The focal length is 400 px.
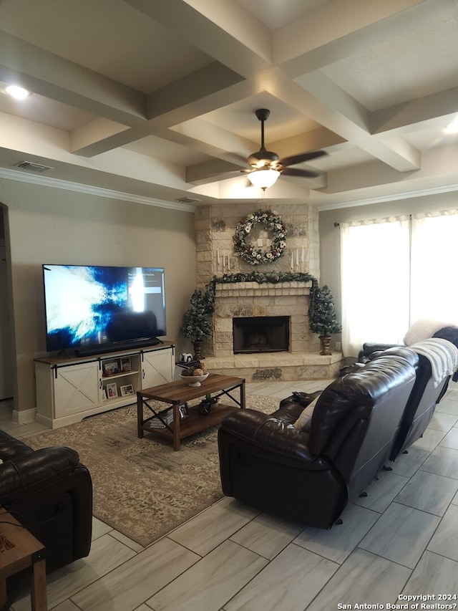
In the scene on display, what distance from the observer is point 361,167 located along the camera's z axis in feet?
17.6

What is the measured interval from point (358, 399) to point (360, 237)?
4602 millimetres

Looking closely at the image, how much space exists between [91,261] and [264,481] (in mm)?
3682

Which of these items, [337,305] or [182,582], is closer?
[182,582]

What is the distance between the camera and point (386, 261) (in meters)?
5.93

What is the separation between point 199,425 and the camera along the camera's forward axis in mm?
3877

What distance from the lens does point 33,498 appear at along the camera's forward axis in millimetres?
1870

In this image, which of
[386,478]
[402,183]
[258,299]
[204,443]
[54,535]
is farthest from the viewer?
[258,299]

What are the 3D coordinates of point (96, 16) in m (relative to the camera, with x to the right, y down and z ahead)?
(-0.77, -1.68, 2.32)

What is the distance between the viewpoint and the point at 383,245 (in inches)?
235

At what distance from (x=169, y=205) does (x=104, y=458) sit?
151 inches

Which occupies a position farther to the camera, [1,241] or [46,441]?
[1,241]

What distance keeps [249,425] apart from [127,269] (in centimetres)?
327

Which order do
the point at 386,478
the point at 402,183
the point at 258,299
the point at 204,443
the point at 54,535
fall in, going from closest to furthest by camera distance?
the point at 54,535 < the point at 386,478 < the point at 204,443 < the point at 402,183 < the point at 258,299

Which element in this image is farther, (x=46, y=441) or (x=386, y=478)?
(x=46, y=441)

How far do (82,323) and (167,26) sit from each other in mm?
3400

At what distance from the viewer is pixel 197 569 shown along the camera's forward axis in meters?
2.12

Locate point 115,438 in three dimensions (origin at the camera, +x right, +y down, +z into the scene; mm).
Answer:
(-1119, 1314, 3934)

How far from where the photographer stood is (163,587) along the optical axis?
78.9 inches

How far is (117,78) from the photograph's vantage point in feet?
9.83

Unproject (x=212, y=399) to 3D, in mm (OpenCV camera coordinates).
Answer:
(-174, 1012, 4301)

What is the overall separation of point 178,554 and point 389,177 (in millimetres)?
4850

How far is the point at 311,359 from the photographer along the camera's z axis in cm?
611
